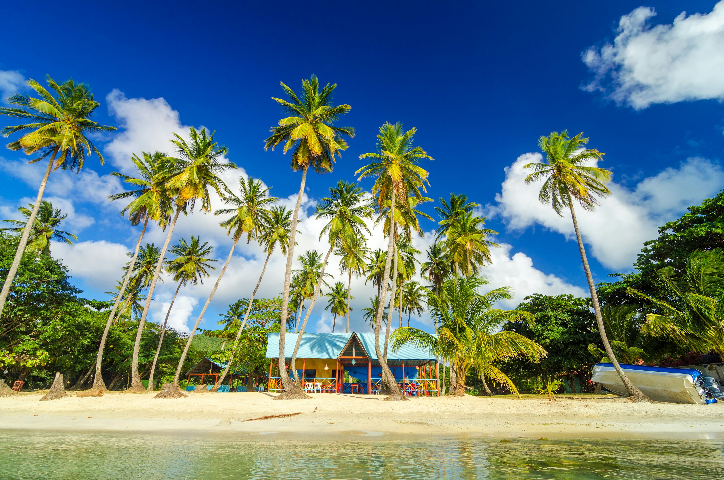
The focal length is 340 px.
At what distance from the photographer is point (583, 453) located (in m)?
6.05

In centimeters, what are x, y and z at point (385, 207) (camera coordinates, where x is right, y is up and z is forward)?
(143, 197, 2058)

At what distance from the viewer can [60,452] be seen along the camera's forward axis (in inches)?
231

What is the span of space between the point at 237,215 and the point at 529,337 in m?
25.8

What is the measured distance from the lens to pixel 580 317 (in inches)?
1045

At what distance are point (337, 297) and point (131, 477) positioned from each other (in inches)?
1395

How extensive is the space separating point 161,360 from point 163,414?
23.9 m

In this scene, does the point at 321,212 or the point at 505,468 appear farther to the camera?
the point at 321,212

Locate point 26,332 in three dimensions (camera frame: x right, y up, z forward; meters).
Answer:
(-21.90, -6.00, 21.97)

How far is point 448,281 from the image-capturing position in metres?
16.6

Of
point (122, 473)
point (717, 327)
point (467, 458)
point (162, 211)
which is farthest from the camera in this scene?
point (162, 211)

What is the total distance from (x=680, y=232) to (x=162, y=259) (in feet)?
106

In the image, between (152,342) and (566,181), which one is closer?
(566,181)

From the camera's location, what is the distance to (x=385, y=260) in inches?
1346

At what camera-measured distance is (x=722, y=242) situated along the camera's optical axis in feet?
62.5

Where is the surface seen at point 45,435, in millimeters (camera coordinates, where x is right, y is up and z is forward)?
(-7863, -4865, 8375)

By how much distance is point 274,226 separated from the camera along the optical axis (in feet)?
87.8

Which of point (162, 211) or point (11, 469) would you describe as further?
point (162, 211)

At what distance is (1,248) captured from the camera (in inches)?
821

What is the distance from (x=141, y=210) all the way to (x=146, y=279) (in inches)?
437

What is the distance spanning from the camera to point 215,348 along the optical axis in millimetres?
46719

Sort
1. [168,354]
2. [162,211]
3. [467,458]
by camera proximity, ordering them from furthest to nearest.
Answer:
[168,354] → [162,211] → [467,458]

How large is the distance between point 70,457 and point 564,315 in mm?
30130
